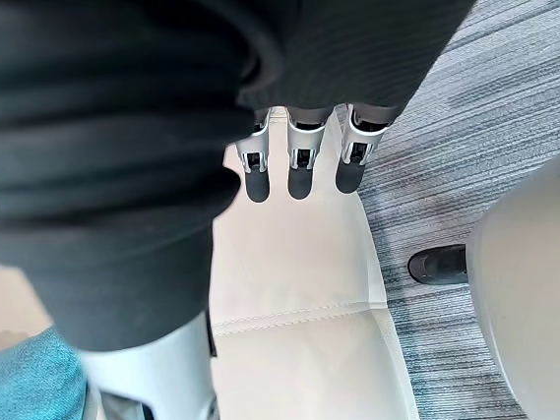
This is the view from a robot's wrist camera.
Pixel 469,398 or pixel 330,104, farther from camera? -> pixel 469,398
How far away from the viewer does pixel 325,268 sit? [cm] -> 28.9
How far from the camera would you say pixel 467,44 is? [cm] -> 62.6
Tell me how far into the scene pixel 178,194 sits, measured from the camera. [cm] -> 5.4
